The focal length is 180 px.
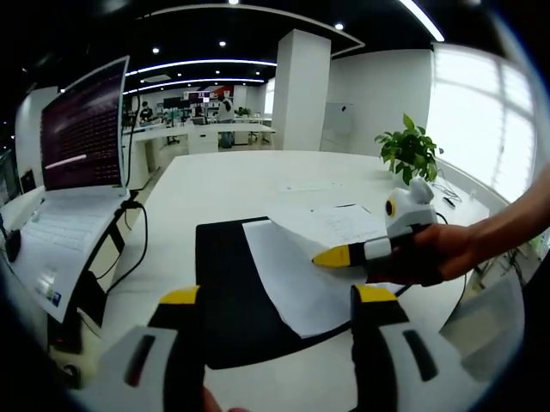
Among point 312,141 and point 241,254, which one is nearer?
point 241,254

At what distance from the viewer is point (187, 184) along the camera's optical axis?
60.0cm

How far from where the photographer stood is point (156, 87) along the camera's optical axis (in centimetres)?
457.1

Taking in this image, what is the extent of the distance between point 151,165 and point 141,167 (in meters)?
0.672

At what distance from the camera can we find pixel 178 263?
295 mm

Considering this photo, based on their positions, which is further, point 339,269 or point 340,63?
point 340,63

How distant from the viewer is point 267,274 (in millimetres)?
299

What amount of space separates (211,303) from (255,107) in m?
7.583

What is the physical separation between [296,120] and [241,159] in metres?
2.193

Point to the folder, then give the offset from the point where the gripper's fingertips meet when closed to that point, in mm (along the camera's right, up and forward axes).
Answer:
(228,293), offset (-82, -80, 142)

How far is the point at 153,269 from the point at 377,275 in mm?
371

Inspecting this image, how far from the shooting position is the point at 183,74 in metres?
4.482

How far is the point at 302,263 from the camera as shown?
32.3 cm

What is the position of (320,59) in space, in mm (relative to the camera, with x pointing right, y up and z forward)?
(715, 2449, 2228)

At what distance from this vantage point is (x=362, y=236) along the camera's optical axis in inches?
15.56

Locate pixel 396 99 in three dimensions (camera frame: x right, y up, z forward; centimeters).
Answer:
(181.5, 163.0, 194.9)

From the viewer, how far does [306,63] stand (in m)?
2.228

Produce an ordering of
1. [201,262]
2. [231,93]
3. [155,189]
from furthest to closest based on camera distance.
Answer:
[231,93], [155,189], [201,262]
